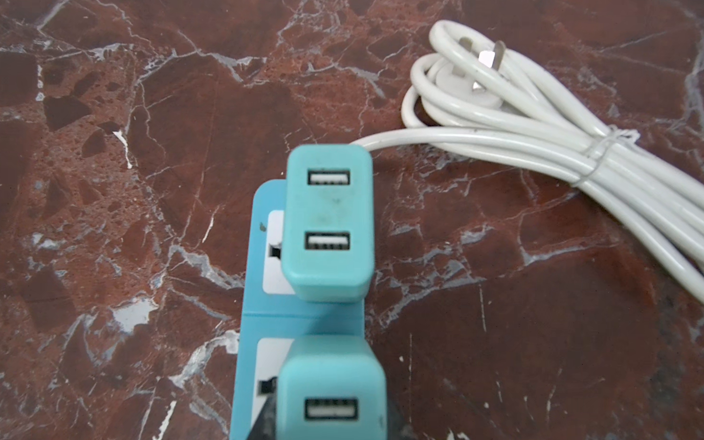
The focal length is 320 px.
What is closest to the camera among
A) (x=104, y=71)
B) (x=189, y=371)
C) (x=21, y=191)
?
(x=189, y=371)

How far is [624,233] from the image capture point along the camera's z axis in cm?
17.7

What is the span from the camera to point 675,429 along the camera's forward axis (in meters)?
0.15

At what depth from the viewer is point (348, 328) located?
4.36 inches

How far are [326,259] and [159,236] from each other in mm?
123

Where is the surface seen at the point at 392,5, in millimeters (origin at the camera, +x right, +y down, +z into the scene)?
(26, -133, 222)

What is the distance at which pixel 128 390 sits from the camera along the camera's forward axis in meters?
0.14

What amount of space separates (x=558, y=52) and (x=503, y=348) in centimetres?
17.3

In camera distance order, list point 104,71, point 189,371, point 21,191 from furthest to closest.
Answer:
1. point 104,71
2. point 21,191
3. point 189,371

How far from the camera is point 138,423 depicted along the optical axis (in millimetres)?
137

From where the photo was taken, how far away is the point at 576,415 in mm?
149

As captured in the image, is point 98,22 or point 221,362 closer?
point 221,362

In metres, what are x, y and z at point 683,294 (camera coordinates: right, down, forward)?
(0.159, 0.034, 0.169)

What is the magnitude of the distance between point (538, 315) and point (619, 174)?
6.9cm

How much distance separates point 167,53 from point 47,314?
0.16m

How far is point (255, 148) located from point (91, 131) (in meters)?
0.10

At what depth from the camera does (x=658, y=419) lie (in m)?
0.15

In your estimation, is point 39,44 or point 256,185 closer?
point 256,185

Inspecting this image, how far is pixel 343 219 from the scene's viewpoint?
9.1 centimetres

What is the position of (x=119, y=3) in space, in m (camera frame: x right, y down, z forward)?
(-0.162, -0.140, 0.215)

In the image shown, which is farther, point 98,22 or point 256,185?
point 98,22

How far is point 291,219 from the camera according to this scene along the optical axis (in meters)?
0.09

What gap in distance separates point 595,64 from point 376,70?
0.13 meters
